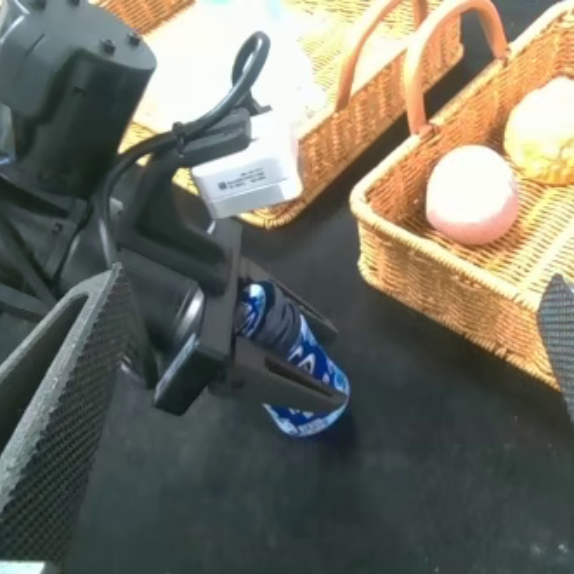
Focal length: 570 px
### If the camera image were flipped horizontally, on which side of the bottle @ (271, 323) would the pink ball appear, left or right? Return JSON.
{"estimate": "left"}

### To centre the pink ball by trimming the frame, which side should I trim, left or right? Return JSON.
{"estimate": "left"}

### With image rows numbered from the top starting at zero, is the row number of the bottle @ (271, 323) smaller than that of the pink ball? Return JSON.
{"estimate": "no"}

